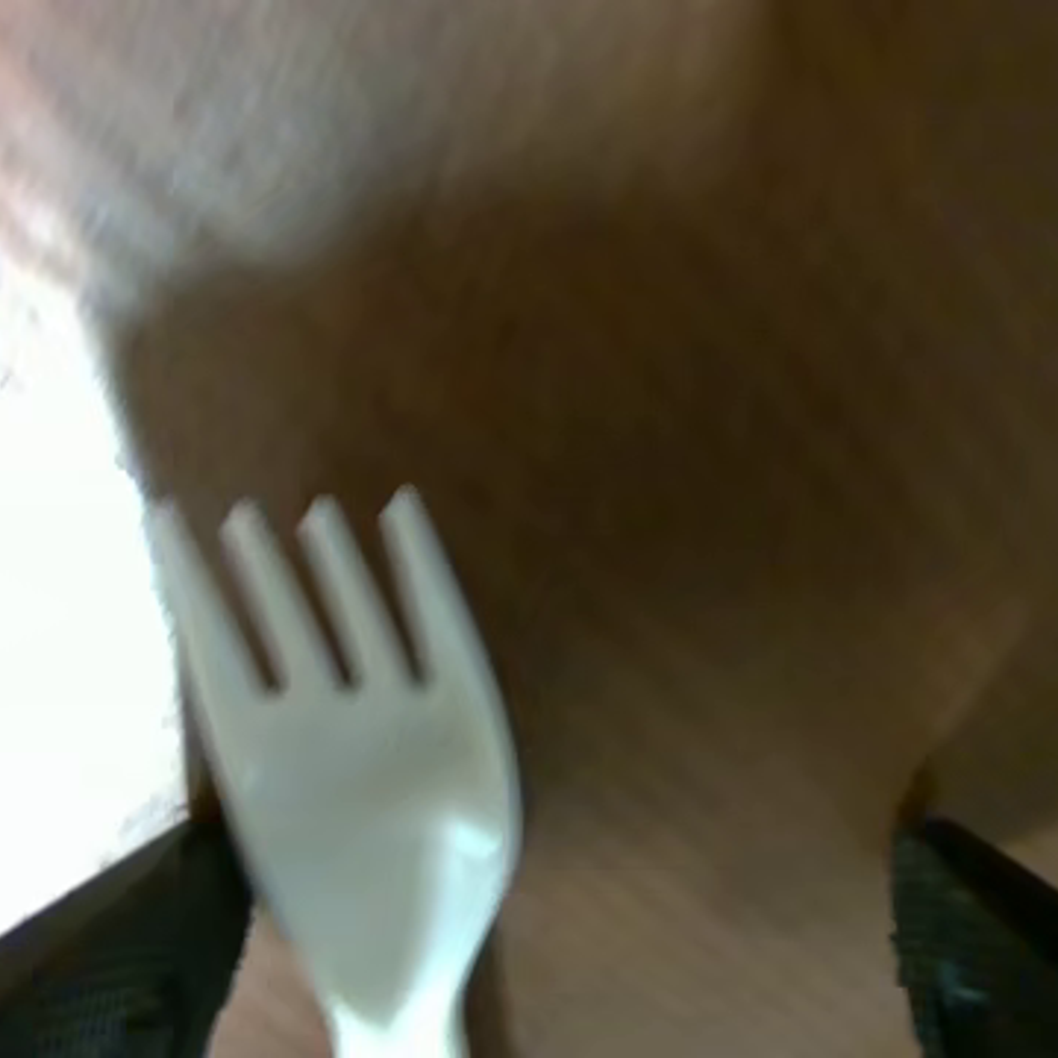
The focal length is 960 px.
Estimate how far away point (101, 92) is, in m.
0.061
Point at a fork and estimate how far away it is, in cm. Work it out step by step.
Position in the image: (362, 762)
Opposite edges: (225, 803), (506, 728)
Span in the image = √((506 − 225)² + (803 − 728)²) = 291 px
True span ≈ 2.8 cm
Depth = focal length × true span ÷ span in the image = 960 × 2.8 ÷ 291 = 9.2 cm
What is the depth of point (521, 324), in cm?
6.9
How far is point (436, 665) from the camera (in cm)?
8.2
